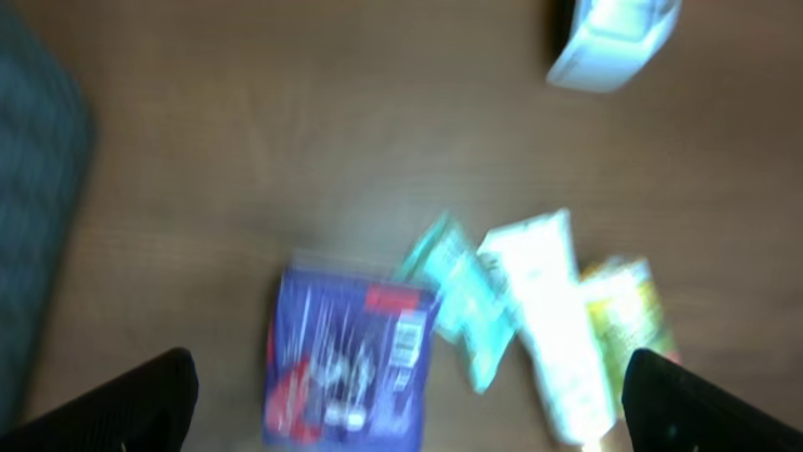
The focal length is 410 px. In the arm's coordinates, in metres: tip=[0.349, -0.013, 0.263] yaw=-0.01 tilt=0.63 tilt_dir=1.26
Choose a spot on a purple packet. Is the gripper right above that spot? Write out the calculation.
Purple packet: pixel (349, 334)
Where the gripper would land: (340, 313)
Error right in the picture ~ 0.007 m
Error up in the picture ~ -0.015 m
Picture right, in the arm's axes = (cos(yaw), sin(yaw)) = (cos(-0.01), sin(-0.01)) = (1.000, -0.010)
Picture up, in the arm's axes = (-sin(yaw), cos(yaw)) = (0.010, 1.000)
Move = error right * picture right + error up * picture up = 0.007 * (1.000, -0.010) + (-0.015) * (0.010, 1.000) = (0.007, -0.015) m
Target = tip + move = (0.349, -0.013) + (0.007, -0.015) = (0.356, -0.028) m
Distance to move = sqrt(0.007**2 + (-0.015)**2) = 0.017 m
Lined up (within 0.02 m)? 0.017 < 0.02, so yes
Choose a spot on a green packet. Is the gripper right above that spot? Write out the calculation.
Green packet: pixel (442, 264)
Where the gripper would land: (340, 313)
Error right in the picture ~ 0.091 m
Error up in the picture ~ 0.040 m
Picture right, in the arm's axes = (cos(yaw), sin(yaw)) = (cos(-0.01), sin(-0.01)) = (1.000, -0.010)
Picture up, in the arm's axes = (-sin(yaw), cos(yaw)) = (0.010, 1.000)
Move = error right * picture right + error up * picture up = 0.091 * (1.000, -0.010) + 0.040 * (0.010, 1.000) = (0.091, 0.039) m
Target = tip + move = (0.349, -0.013) + (0.091, 0.039) = (0.440, 0.026) m
Distance to move = sqrt(0.091**2 + 0.039**2) = 0.099 m
Lined up (within 0.02 m)? 0.099 >= 0.02, so no
